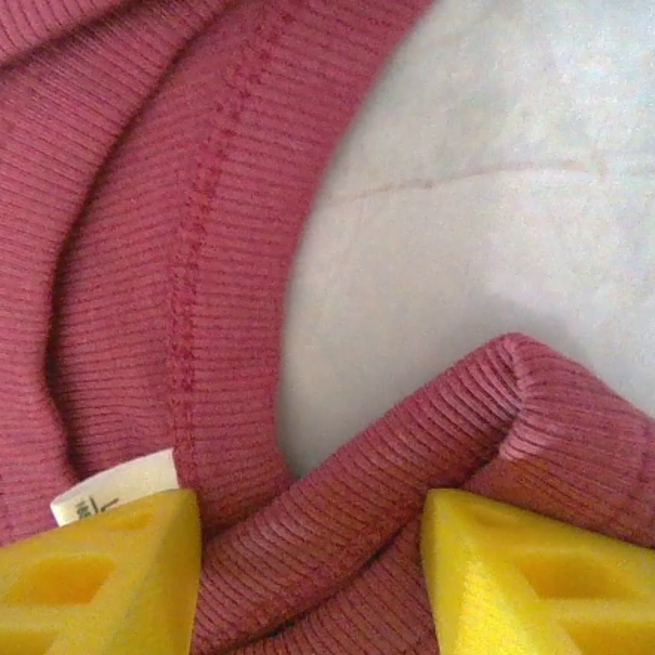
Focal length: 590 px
Is the small white label seen at (149, 476)'s pixel x-coordinate less than half the image width?
1: yes 2: no
1

Which image direction, right or left, takes a centred tool away from the red cloth seen at (86, 131)?
1: left 2: right
2

If every pixel's y were replaced by height minus y, which side would the small white label seen at (149, 476) land on, right or left?
1: left 2: right
1

